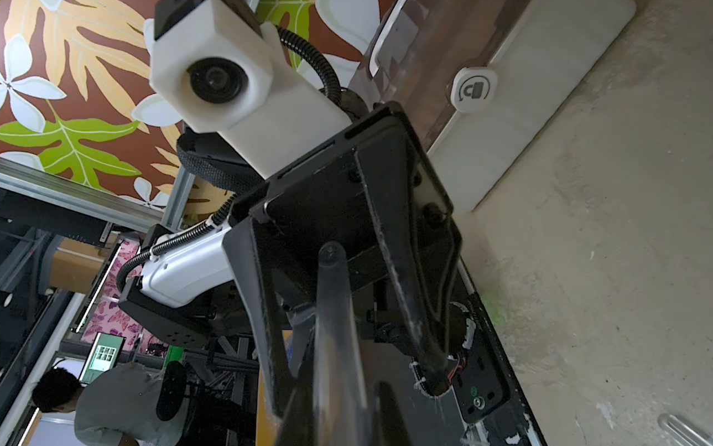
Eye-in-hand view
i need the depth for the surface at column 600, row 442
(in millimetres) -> Estimated at 355 millimetres.
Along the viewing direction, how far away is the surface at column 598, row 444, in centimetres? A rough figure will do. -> Looks like 36 centimetres.
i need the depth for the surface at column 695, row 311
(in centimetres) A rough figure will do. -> The surface at column 695, row 311 sits about 32 centimetres away.
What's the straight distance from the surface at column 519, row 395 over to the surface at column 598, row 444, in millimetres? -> My estimate is 86 millimetres.
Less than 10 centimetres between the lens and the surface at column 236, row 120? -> Nope.
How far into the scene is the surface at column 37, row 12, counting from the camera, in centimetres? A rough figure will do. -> Its depth is about 47 centimetres.
